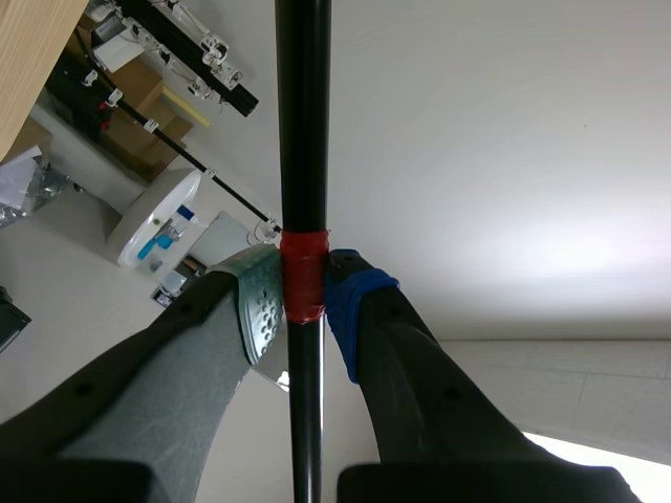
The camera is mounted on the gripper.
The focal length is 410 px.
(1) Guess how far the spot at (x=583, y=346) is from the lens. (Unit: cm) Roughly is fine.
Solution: 187 cm
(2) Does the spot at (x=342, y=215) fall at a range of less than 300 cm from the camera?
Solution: yep
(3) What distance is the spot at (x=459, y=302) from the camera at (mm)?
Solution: 2231 mm
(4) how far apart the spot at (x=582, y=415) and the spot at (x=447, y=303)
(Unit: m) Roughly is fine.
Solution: 0.85 m
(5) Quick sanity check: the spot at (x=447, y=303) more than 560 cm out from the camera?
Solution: nope
